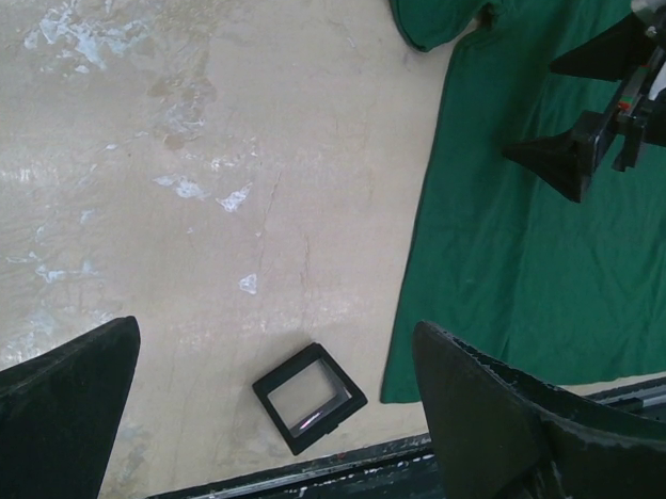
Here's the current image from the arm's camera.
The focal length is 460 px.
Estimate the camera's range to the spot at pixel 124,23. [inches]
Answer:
11.9 inches
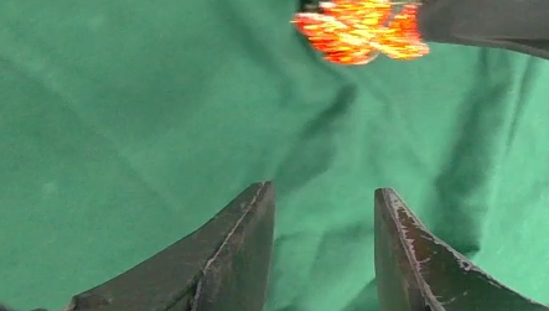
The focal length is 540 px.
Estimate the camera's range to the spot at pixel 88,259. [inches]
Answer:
7.8 inches
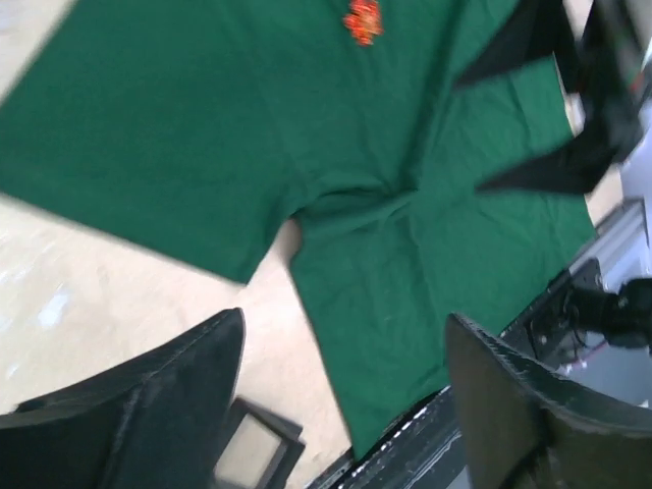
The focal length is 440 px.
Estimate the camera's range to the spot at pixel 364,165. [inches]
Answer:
16.1 inches
